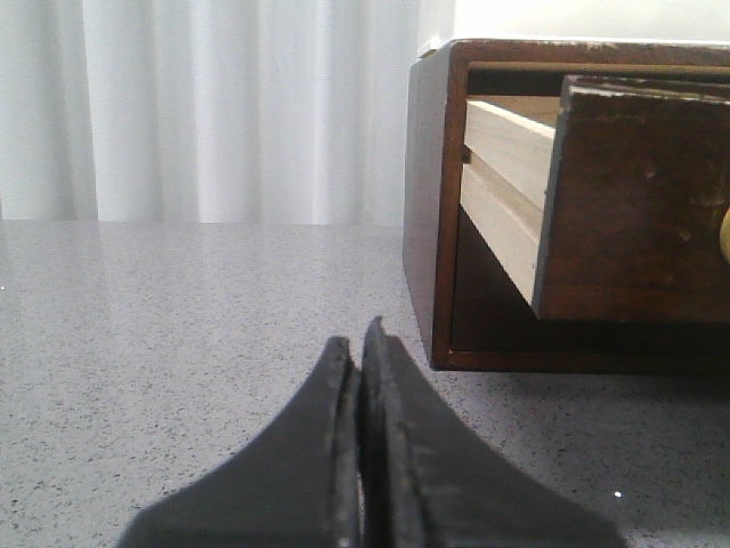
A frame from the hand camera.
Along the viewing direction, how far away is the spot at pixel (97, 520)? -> 24.5 cm.
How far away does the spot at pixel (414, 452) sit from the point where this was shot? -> 6.9 cm.
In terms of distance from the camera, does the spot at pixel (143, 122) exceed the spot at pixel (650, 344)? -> Yes.
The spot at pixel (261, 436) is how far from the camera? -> 7.6 cm.
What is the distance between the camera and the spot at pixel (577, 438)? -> 30.8 cm.
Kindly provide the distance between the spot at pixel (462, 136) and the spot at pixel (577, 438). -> 18.5 cm.
